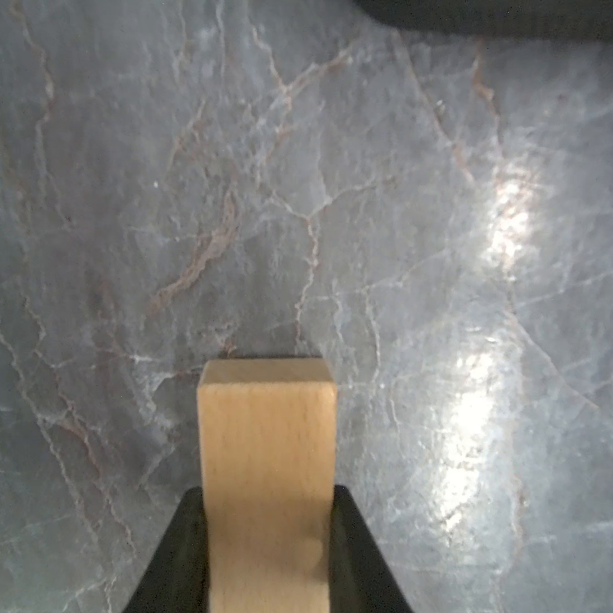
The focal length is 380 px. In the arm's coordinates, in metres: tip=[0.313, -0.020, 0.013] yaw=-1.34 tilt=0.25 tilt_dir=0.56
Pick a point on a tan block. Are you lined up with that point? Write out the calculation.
Tan block: at (271, 502)
Going straight down, the gripper lands at: (274, 518)
Offset right in the picture ≈ 0.000 m
Offset up in the picture ≈ 0.013 m
Picture right, in the arm's axes = (cos(yaw), sin(yaw)) = (cos(-1.34), sin(-1.34)) = (0.229, -0.973)
Picture up, in the arm's axes = (-sin(yaw), cos(yaw)) = (0.973, 0.229)
Move = offset right × picture right + offset up × picture up = 0.000 × (0.229, -0.973) + 0.013 × (0.973, 0.229) = (0.013, 0.003) m
New position = tip + move = (0.313, -0.020) + (0.013, 0.003) = (0.326, -0.017) m
Length of the move = √(0.013² + 0.003²) = 0.013 m
Lined up (within 0.02 m)? 0.013 < 0.02, so yes
